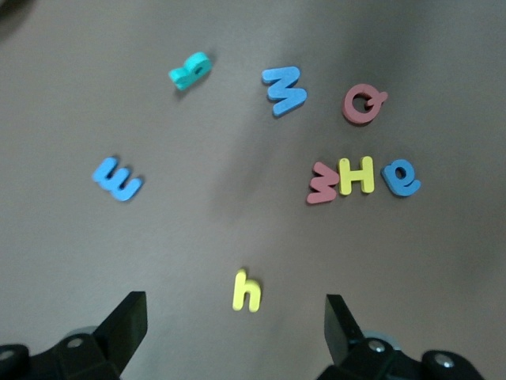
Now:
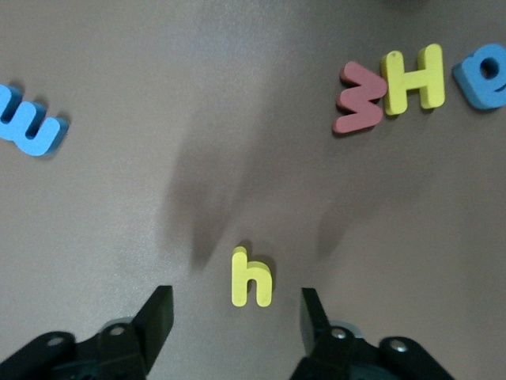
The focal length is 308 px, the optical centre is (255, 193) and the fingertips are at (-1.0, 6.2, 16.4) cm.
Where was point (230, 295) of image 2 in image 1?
[231, 302]
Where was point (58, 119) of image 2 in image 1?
[139, 179]
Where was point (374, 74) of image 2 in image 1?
[332, 170]
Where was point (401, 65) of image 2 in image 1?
[348, 166]
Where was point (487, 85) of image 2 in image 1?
[399, 182]
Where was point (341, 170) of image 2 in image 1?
[310, 226]
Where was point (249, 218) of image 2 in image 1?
[249, 251]
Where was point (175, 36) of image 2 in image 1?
[215, 137]
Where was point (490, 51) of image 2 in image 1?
[400, 163]
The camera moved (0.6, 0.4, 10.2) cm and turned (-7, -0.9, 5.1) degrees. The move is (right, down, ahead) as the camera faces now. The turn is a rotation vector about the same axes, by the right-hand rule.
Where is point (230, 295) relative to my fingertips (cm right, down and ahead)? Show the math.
In image 1: (231, 302)
Lens distortion: small
With the camera's turn undone = (231, 302) rotated by (7, 0.9, -5.1) degrees = (244, 263)
Parallax in y = 263 - 295 = -32 px
Pixels from centre = 263 - 193 = 70 px
Depth = (focal length · move down - pixels from centre · move ahead) / parallax = (308 · 0.4 - 70 · 10.2) / (-32) = (123.2 - 714) / (-32) = -590.8 / (-32) = 18.5 cm
Right of the camera = (x - centre x) · depth / focal length = (230 - 255) · 18.5 / 308 = -1.5 cm
Down from the camera = (y - centre y) · depth / focal length = (295 - 193) · 18.5 / 308 = 6.1 cm
From the fingertips = (right, down, depth) - fingertips = (-1.5, 6.1, 18.5) - (-1.0, 6.2, 16.4) = (-0.5, -0.1, 2.1) cm
Would closing now pinch that exact spot? no
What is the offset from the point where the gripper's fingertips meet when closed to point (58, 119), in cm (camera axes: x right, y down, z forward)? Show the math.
In image 1: (139, 179)
Lens distortion: small
With the camera's turn undone = (139, 179) rotated by (7, 0.9, -5.1) degrees = (141, 151)
Parallax in x = 141 - 58 = 83 px
Pixels from centre = 141 - 255 = -114 px
Depth = (focal length · move right - pixels from centre · move ahead) / parallax = (308 · 0.6 - (-114) · 10.2) / 83 = (184.8 - (-1162.8)) / 83 = 1347.6 / 83 = 16.2 cm
Right of the camera = (x - centre x) · depth / focal length = (58 - 255) · 16.2 / 308 = -10.4 cm
Down from the camera = (y - centre y) · depth / focal length = (119 - 193) · 16.2 / 308 = -3.9 cm
From the fingertips = (right, down, depth) - fingertips = (-10.4, -3.9, 16.2) - (-1.0, 6.2, 16.4) = (-9.4, -10.1, -0.2) cm
Would closing now pinch that exact spot? no
